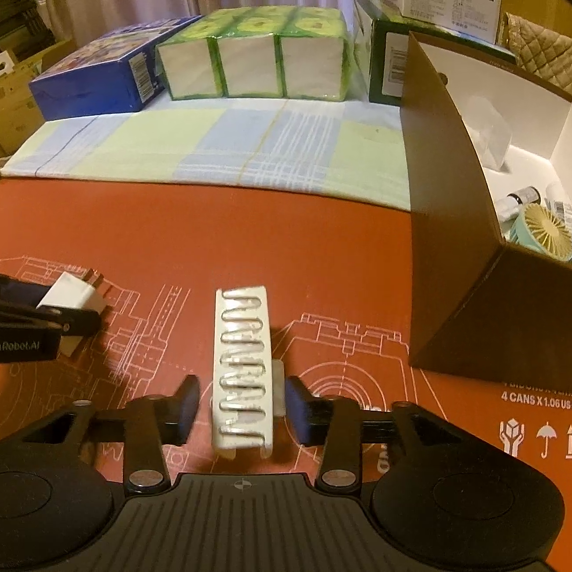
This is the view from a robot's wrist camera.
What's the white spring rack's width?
24 millimeters
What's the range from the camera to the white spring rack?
134 millimeters
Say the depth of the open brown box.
127 millimeters
